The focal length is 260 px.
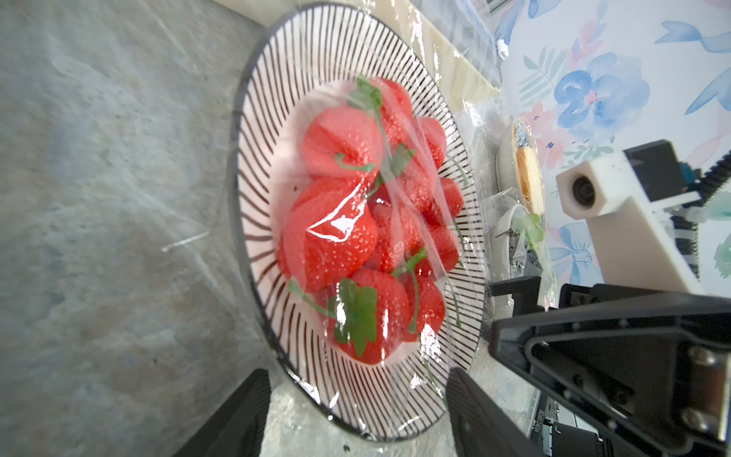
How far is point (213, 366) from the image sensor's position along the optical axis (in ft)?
0.312

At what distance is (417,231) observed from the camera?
0.127 meters

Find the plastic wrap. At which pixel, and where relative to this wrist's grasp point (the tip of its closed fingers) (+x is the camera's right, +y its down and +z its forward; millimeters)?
(395,221), offset (16, -55, 23)

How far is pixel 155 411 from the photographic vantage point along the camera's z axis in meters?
0.082

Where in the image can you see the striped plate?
(261,166)

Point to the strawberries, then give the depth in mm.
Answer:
(332,245), 99 mm

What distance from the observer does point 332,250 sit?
0.099 meters

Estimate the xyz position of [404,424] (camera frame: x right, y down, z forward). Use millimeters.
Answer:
(22, 88, 125)

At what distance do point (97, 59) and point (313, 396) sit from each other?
0.126 metres

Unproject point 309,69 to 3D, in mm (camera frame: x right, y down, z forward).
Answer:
(-22, -67, 112)

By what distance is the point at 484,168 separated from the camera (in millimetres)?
374

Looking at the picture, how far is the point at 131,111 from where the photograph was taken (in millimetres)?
88

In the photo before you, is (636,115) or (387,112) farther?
(636,115)

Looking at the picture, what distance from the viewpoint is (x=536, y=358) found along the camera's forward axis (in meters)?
0.113

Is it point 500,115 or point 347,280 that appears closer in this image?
point 347,280

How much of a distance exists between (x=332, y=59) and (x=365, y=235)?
0.271ft

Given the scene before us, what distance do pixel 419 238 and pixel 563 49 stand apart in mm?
686

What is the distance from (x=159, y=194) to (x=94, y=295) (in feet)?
0.113

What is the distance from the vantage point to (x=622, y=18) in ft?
1.594

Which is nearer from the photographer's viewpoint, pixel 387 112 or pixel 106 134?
pixel 106 134
